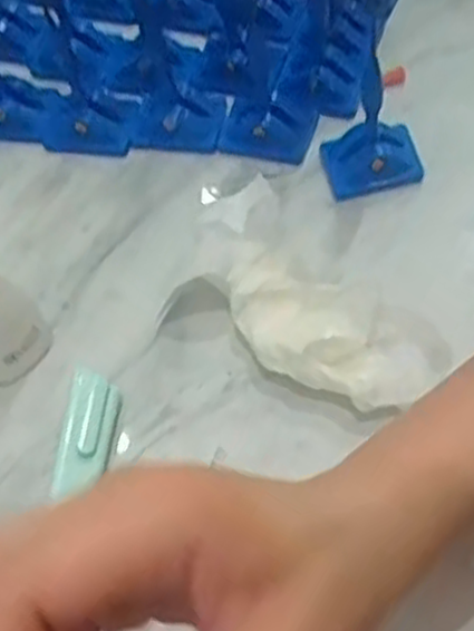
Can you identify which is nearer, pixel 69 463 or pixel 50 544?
pixel 50 544

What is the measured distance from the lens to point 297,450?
13.11 inches

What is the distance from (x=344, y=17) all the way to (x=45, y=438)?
0.862 ft

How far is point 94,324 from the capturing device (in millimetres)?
380

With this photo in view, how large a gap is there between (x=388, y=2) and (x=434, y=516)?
0.330m

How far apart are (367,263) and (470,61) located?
0.463ft

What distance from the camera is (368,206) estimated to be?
0.398 meters

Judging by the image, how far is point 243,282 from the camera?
356 millimetres

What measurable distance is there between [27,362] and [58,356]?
0.014 meters

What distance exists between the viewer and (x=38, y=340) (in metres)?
0.368

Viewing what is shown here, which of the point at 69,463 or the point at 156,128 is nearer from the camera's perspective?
the point at 69,463

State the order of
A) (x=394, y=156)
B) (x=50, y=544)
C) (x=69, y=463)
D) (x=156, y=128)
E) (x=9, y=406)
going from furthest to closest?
1. (x=156, y=128)
2. (x=394, y=156)
3. (x=9, y=406)
4. (x=69, y=463)
5. (x=50, y=544)

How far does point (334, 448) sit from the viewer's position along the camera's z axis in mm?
331

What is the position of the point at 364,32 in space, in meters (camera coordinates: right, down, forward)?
(0.066, -0.140, 0.449)

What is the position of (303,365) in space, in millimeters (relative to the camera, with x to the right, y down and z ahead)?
(28, 21, 332)

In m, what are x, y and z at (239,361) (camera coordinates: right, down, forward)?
(0.001, 0.021, 0.357)

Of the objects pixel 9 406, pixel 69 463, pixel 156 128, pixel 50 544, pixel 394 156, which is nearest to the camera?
pixel 50 544

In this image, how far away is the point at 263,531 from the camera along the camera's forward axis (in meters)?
0.189

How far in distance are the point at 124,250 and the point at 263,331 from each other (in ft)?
0.311

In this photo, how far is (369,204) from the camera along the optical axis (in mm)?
399

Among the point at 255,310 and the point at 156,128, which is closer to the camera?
the point at 255,310

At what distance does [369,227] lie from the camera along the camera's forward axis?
0.392m

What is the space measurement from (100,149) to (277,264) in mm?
131
